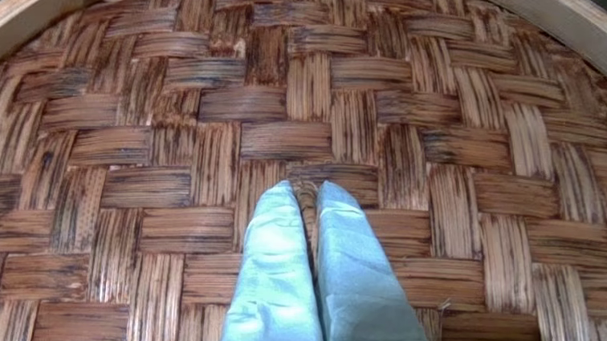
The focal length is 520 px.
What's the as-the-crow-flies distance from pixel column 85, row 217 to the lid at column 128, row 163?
2.4cm
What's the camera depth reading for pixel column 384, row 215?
16.7cm
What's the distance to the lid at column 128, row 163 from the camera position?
17.5cm
